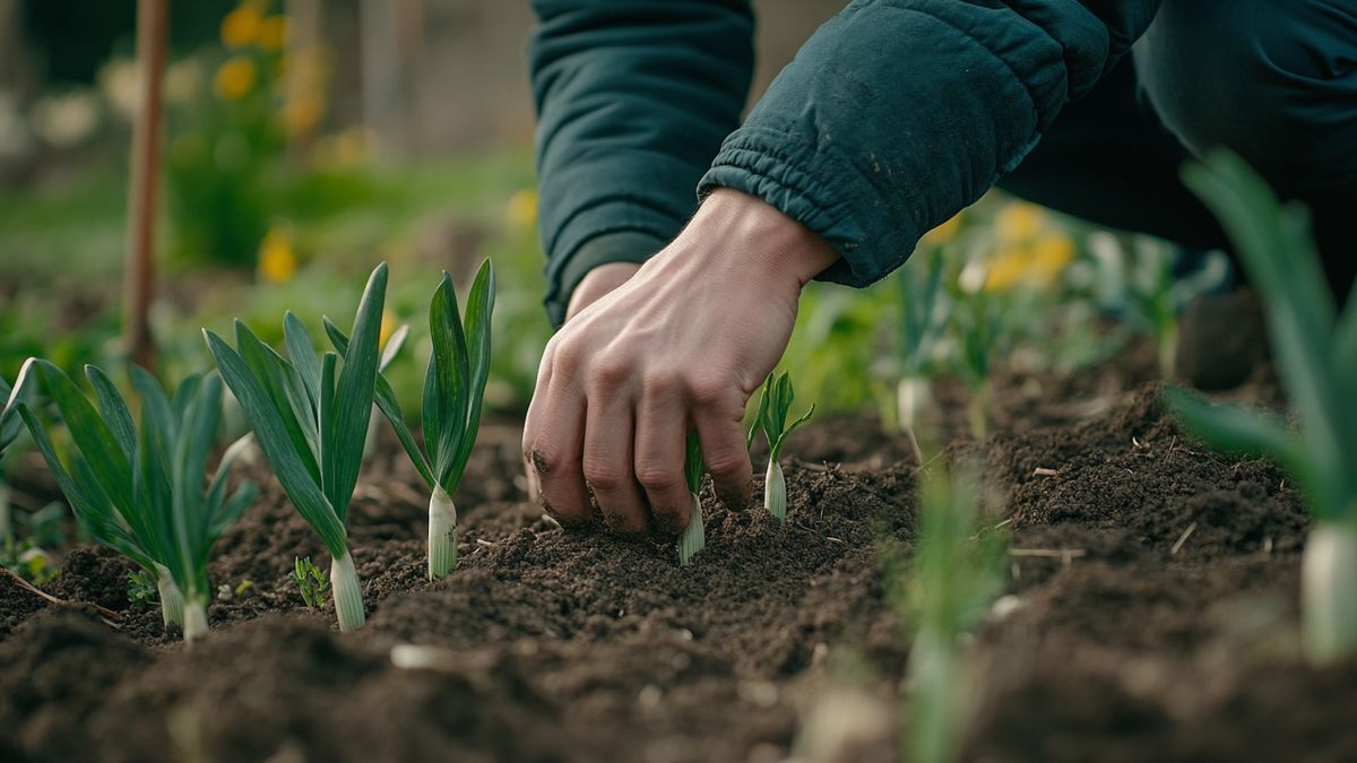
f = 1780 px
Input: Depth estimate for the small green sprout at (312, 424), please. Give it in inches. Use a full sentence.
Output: The camera is separated from the small green sprout at (312, 424) by 26.7 inches.
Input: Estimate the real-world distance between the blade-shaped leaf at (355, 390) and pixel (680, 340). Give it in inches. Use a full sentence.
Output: Measured point to point, the blade-shaped leaf at (355, 390) and pixel (680, 340) are 4.9 inches apart.
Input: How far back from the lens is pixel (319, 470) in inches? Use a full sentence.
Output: Pixel (319, 470) has a depth from the camera of 26.7 inches.
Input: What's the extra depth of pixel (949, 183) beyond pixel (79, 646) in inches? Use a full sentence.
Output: The camera's distance to pixel (949, 183) is greater than its distance to pixel (79, 646) by 3.6 inches.
